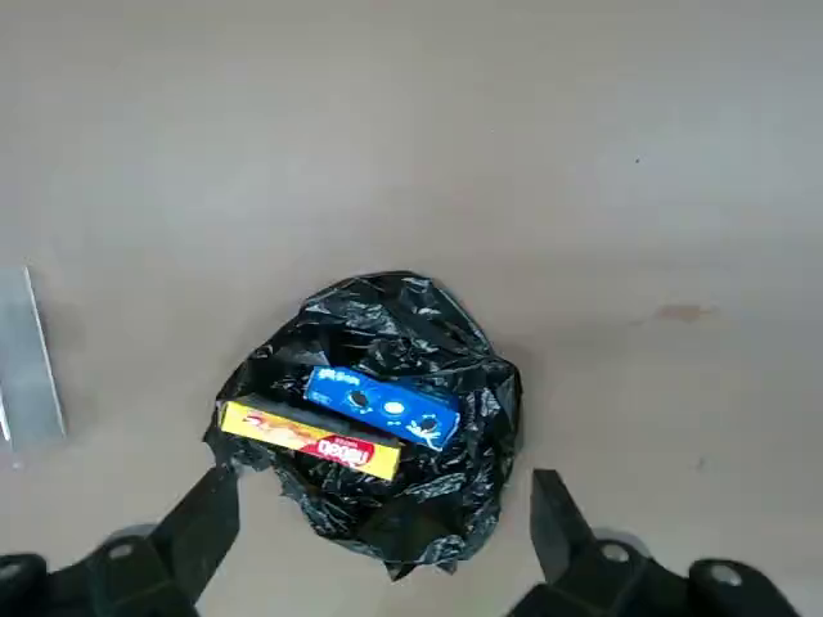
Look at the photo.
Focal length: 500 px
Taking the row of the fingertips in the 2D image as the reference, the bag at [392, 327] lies above it.
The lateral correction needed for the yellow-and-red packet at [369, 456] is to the left.
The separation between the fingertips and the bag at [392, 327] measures 37.6 centimeters.
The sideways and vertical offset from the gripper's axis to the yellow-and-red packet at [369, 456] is 4.7 centimeters to the left and 15.7 centimeters down.
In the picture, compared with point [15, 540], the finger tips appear higher.
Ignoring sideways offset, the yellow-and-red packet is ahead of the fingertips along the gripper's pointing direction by 38.2 centimeters.
